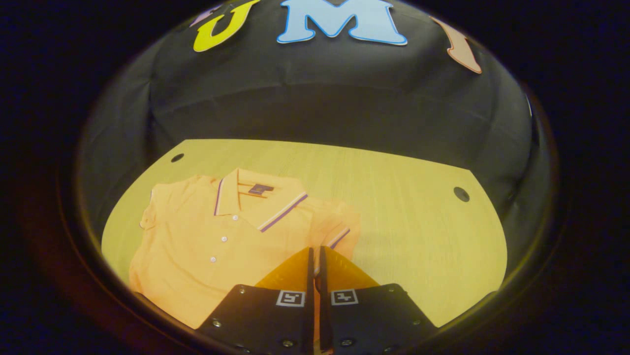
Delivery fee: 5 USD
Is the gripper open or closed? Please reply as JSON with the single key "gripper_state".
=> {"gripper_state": "closed"}
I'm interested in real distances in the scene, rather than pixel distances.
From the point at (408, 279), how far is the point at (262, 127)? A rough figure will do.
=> Around 54 centimetres.
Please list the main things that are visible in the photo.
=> The photo shows a light orange polo shirt, a table, a black cloth backdrop with colourful letters, and a gripper with two fingers.
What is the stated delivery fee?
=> The stated delivery fee is 5 USD.
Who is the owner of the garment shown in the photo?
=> The owner of the garment cannot be determined from the photo.
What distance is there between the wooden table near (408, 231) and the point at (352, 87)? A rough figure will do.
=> Around 38 centimetres.
